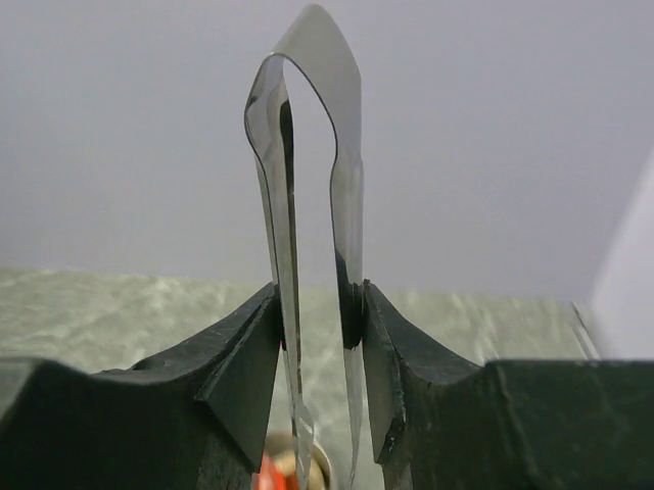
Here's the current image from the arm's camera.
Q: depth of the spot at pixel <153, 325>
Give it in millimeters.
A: 632 millimeters
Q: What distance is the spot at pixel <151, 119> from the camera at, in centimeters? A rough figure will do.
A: 59 centimeters
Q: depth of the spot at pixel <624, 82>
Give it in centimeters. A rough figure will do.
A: 49 centimeters
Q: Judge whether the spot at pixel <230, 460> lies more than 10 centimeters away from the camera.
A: no
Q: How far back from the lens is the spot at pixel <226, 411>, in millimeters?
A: 77 millimeters
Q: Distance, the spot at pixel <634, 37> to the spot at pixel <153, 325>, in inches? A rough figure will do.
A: 30 inches
